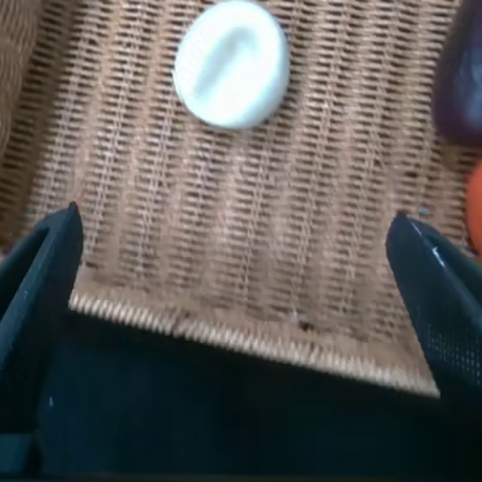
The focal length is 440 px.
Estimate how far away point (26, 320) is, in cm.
8.6
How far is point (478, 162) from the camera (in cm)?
21.6
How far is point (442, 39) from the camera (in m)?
0.244
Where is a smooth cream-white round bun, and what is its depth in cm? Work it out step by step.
Position in the image: (229, 75)
Opposite edges: (174, 64), (288, 64)
Apparent span = 288 - 174 = 114 px
Actual span: about 5.7 cm
Depth = focal length * actual span / apparent span = 440 * 5.7 / 114 = 22.0 cm
